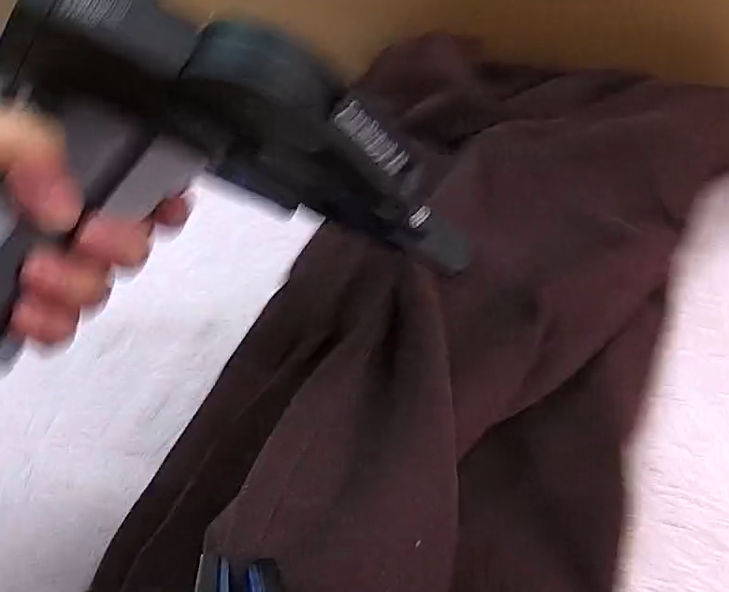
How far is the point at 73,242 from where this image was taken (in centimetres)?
20.4

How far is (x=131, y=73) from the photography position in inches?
7.34

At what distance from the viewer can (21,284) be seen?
196 millimetres

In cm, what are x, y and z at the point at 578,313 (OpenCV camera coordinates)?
(9.5, 0.5, 29.7)

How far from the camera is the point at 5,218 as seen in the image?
0.614ft

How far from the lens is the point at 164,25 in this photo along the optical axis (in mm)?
184

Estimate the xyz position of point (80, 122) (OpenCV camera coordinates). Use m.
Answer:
(-0.084, -0.056, 0.197)

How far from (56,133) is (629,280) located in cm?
24.7

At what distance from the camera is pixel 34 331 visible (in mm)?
203

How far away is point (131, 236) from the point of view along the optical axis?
216 millimetres

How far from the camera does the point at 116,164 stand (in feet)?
0.671

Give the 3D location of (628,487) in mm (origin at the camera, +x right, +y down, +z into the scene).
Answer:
(107, 71, 255)

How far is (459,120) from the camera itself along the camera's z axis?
393 mm
